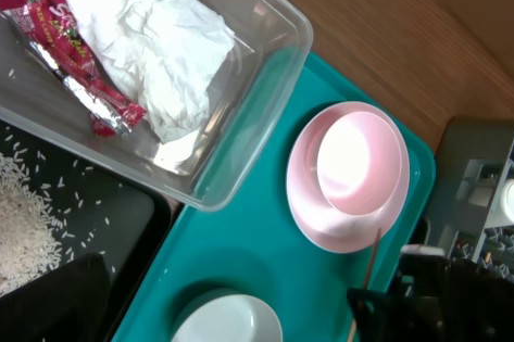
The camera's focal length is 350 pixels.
> The red snack wrapper seen at (36, 10): nearer than 29 inches to the end effector's fingertips? Return JSON.
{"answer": true}
